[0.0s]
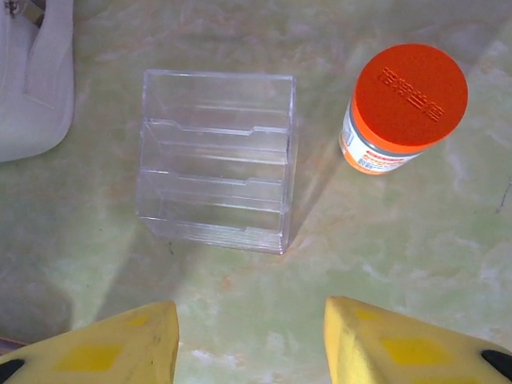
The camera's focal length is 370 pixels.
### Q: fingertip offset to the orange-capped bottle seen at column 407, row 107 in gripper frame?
Right: 3.0 in, up: 1.1 in, forward: 4.0 in

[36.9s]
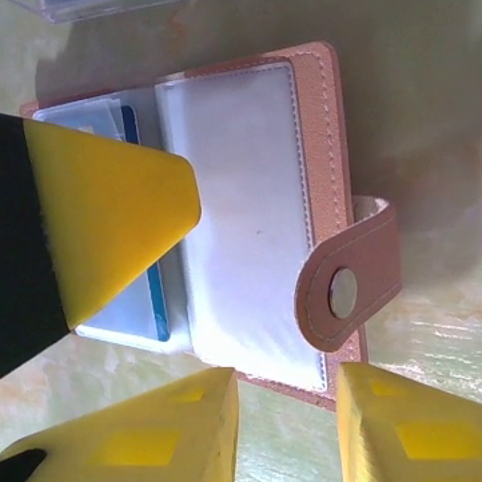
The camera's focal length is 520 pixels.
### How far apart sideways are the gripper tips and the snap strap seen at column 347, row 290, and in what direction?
Right: 0.5 in

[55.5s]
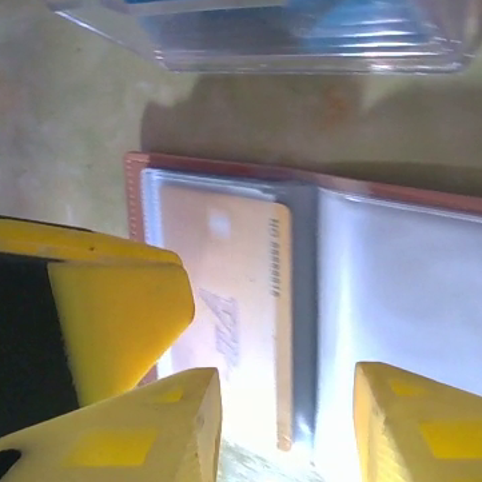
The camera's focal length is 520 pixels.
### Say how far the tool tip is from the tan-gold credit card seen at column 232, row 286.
~3.1 in

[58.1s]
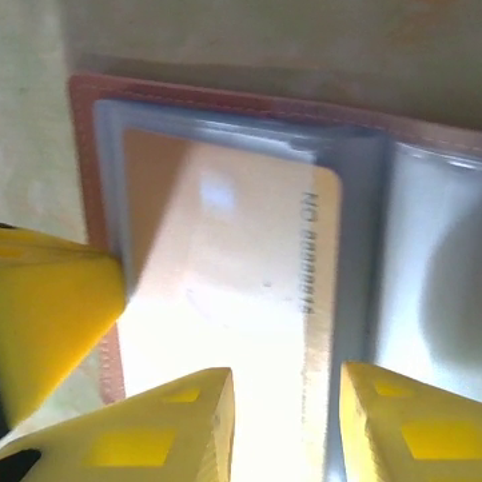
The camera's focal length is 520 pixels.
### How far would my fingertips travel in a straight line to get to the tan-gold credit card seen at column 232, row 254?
~1.1 in

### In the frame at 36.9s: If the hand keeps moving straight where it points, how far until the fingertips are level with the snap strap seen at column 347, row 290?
~0.6 in

